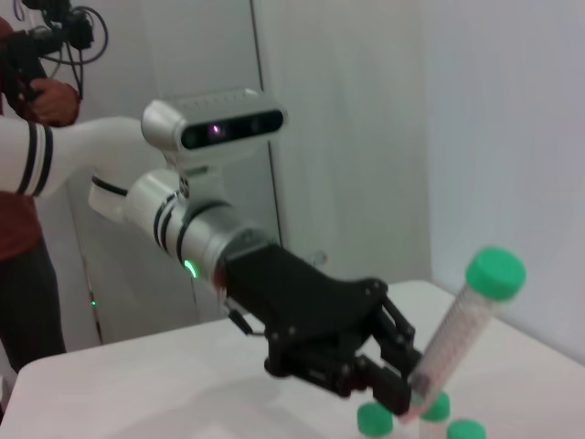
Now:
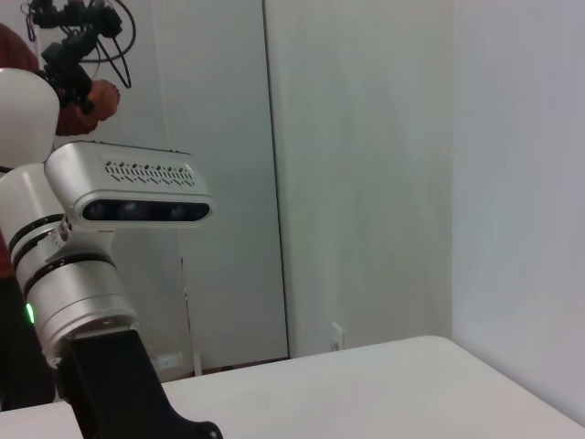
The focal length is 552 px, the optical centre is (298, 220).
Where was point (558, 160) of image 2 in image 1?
[509, 119]
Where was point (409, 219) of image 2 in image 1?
[395, 183]
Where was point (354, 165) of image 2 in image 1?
[343, 137]
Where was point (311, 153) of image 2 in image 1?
[303, 127]
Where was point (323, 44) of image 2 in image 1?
[310, 23]
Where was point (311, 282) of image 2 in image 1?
[308, 250]
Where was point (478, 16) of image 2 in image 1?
out of view
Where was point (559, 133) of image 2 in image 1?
[510, 97]
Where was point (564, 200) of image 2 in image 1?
[515, 153]
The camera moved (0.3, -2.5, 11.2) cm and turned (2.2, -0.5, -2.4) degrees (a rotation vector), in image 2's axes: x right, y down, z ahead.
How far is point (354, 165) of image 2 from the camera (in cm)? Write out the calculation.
Match in image 1: (343, 137)
Lens distortion: small
With the camera's turn undone = (343, 137) rotated by (-2.2, 0.5, 2.4) degrees = (351, 161)
Disparity in y = 161 - 165 = -4 px, too small to triangulate
Depth by eye ≈ 151.2 cm
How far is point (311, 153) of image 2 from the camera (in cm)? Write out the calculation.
Match in image 1: (303, 127)
Lens distortion: small
With the camera's turn undone = (303, 127) rotated by (-2.2, 0.5, 2.4) degrees = (311, 149)
Disparity in y = 149 - 153 = -4 px, too small to triangulate
Depth by eye ≈ 184.6 cm
